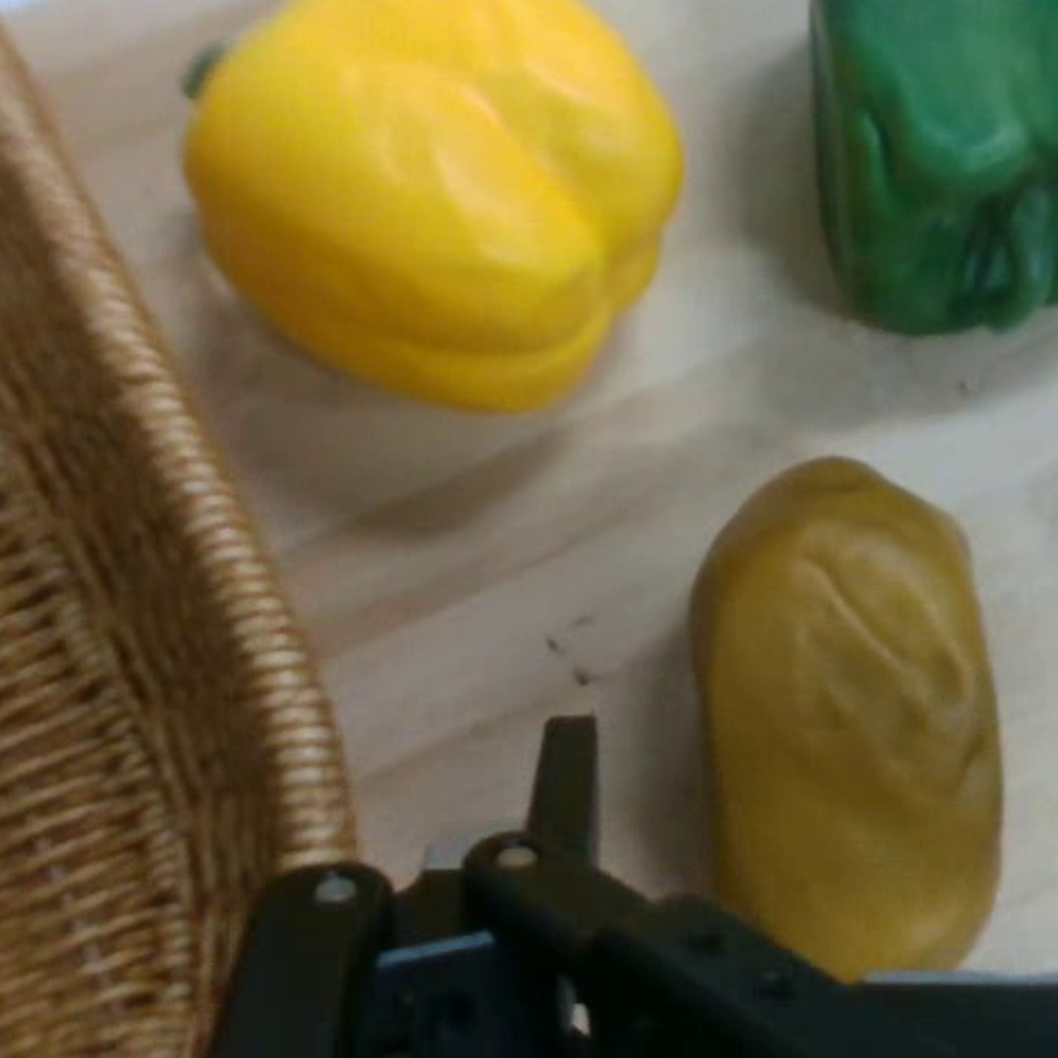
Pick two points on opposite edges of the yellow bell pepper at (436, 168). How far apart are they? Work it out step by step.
True size ≈ 7.7 cm
Endpoints: (246, 37), (631, 303)
Size in the image = sqrt((631 - 246)^2 + (303 - 37)^2) = 468 px
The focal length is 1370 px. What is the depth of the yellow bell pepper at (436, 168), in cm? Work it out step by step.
Depth = focal length * true size / size in the image = 1370 * 7.7 / 468 = 22.5 cm
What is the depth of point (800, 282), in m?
0.28
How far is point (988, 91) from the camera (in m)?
0.22
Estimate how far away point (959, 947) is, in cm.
20.4
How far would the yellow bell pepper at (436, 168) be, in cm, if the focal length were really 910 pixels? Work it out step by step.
Depth = focal length * true size / size in the image = 910 * 7.7 / 468 = 15.0 cm
